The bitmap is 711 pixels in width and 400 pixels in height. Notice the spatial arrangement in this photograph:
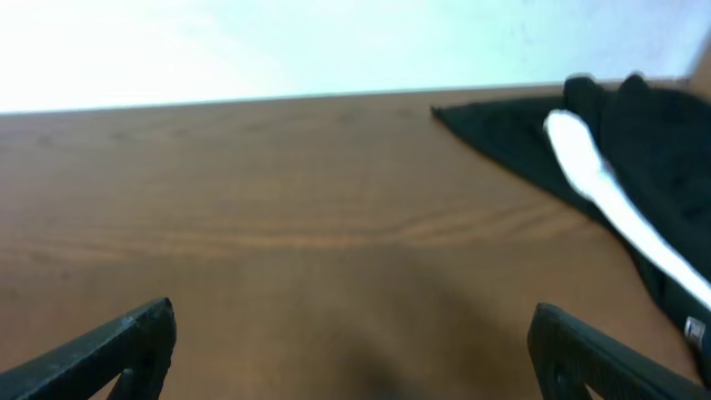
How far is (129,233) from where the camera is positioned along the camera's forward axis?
1.161ft

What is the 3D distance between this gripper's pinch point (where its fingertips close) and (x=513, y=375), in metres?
0.190

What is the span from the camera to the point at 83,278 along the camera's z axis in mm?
312

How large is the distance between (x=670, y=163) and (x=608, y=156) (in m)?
0.056

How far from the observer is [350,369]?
240mm

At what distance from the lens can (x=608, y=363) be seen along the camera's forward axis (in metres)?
0.067

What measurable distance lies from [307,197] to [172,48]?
35.9 centimetres

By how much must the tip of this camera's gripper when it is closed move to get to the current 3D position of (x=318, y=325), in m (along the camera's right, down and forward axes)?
(-0.025, 0.059, 0.172)

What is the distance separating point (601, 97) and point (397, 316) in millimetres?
414

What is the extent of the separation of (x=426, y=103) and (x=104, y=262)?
0.458 meters

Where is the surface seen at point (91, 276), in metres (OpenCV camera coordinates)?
(-0.229, 0.068, 0.313)

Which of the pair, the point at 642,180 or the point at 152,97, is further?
the point at 152,97

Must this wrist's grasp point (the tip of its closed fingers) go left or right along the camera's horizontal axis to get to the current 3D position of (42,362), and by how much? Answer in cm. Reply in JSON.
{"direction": "left", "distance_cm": 5.2}

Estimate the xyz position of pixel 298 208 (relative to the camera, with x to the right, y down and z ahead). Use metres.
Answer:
(-0.056, 0.010, 0.374)

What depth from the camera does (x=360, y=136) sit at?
1.594 ft

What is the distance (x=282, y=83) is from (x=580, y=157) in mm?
436

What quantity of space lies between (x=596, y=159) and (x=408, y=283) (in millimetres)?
268

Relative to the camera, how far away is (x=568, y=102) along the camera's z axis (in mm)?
486

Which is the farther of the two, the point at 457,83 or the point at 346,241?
the point at 457,83

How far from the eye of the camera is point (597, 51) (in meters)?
0.560

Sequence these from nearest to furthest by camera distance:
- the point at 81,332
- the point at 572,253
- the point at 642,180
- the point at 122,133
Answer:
1. the point at 81,332
2. the point at 572,253
3. the point at 642,180
4. the point at 122,133

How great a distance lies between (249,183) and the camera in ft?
1.349

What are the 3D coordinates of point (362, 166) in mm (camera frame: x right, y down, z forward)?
(13, -38, 430)

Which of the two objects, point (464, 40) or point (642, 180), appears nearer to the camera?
point (642, 180)

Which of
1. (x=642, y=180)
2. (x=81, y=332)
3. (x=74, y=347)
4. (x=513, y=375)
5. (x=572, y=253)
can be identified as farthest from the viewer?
(x=642, y=180)

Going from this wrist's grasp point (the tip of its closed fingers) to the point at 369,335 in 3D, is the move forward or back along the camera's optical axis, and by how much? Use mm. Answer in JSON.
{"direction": "forward", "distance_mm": 164}

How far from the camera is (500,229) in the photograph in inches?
13.24
